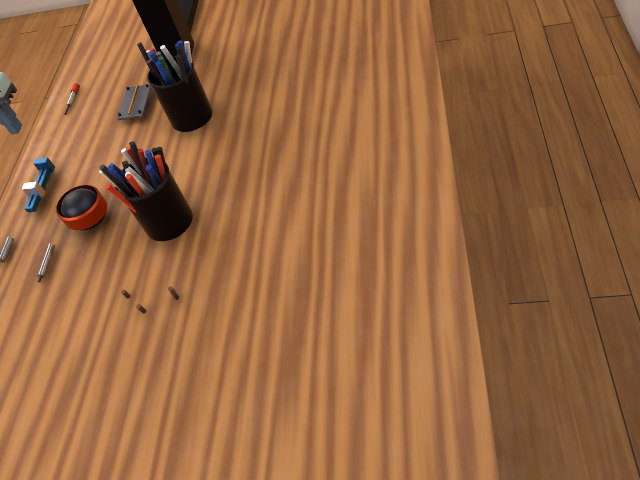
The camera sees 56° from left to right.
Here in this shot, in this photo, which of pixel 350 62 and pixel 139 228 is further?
pixel 350 62

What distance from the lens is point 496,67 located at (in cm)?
255.1

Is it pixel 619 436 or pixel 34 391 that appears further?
pixel 619 436

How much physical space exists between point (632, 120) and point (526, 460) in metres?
1.347

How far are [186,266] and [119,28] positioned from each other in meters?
0.965

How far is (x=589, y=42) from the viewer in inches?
99.80

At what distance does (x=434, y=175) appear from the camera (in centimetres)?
124.1

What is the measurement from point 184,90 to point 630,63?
1.895 metres

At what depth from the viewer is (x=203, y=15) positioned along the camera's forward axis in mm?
1769

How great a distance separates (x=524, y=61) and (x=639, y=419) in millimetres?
1533

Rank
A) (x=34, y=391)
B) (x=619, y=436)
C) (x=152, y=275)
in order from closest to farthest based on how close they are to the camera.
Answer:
(x=34, y=391), (x=152, y=275), (x=619, y=436)

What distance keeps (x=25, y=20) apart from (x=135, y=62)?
2364mm

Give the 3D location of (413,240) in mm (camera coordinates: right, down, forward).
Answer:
(178, 1, 1155)

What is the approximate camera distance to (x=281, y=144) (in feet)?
4.533

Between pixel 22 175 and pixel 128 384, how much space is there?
699 millimetres

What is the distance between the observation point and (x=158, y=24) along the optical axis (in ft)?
5.111

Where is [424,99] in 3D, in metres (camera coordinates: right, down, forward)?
(0.238, -0.320, 1.381)

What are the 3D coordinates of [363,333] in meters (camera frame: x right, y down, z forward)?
(0.076, 0.163, 1.058)

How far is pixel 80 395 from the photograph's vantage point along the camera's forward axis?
1.090 m

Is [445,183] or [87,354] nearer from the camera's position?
[87,354]

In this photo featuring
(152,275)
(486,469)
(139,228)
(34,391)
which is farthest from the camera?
(139,228)

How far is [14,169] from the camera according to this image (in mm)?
2752

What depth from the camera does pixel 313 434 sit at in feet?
3.175
